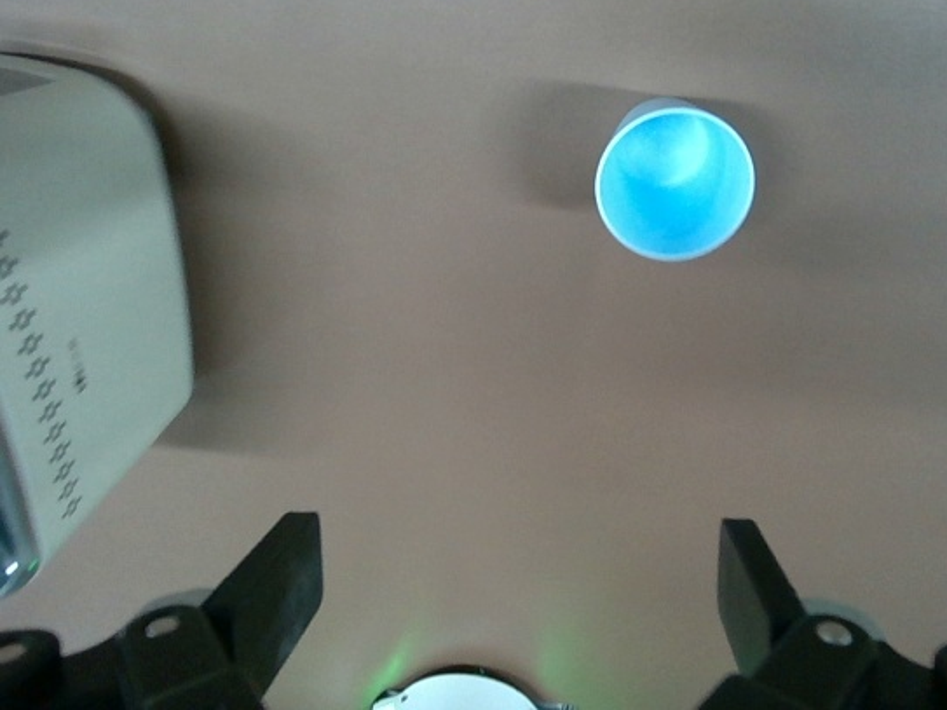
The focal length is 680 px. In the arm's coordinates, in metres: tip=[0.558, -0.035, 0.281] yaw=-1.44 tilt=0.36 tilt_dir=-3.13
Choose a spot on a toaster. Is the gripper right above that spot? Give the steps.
Toaster: at (79, 327)
Going straight down, the gripper lands at: (564, 201)
Gap right in the image: about -0.245 m
Gap up in the image: about -0.028 m
Image right, in the arm's axes = (cos(yaw), sin(yaw)) = (cos(-1.44), sin(-1.44)) = (0.130, -0.991)
Image up, in the arm's axes = (-sin(yaw), cos(yaw)) = (0.991, 0.130)
Move = gap right * image right + gap up * image up = -0.245 * (0.130, -0.991) + (-0.028) * (0.991, 0.130) = (-0.060, 0.239) m
Goal = tip + move = (0.558, -0.035) + (-0.060, 0.239) = (0.498, 0.204) m
Distance to move = sqrt((-0.060)^2 + 0.239^2) = 0.246 m
Lined up (within 0.02 m)? 0.246 >= 0.02, so no
